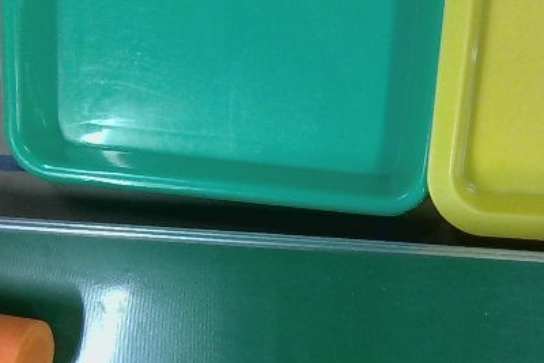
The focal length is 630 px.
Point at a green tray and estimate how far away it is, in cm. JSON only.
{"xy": [255, 75], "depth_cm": 37.5}
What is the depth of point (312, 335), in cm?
34.3
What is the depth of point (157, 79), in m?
0.378
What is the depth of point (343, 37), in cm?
36.8
